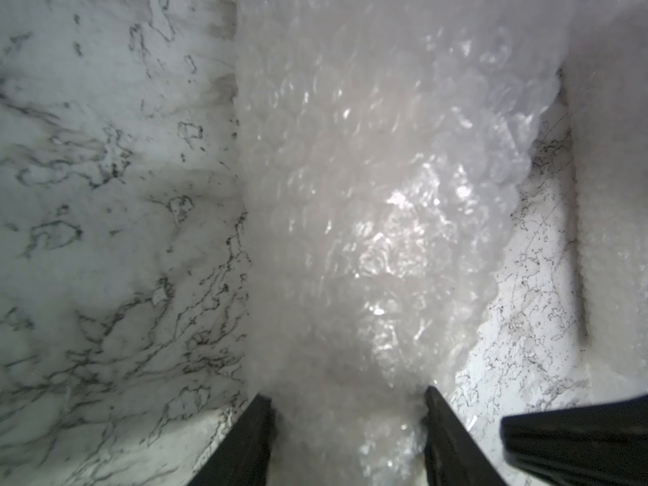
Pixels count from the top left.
Question: please estimate depth for the point at <50, 351>
Roughly is fine.
Answer: 4 in

Question: Please tell me the depth of the point at <590, 113> as seen from the camera. Roughly is fine.
Answer: 7 in

Question: From where this photo was taken, how far away is the point at <166, 268>? Roughly is fine.
Answer: 4 in

Question: dist the point at <590, 113> to the point at <380, 171>? Roughly is fine.
Answer: 9 in

Question: What's the z-distance of the point at <48, 31> from the camera? Roughly is fine.
Answer: 4 in

Question: In three-dimensional space, how far apart are the point at <48, 31> and the bunched bubble wrap seen at <363, 210>? Roughly is fine.
Answer: 4 in

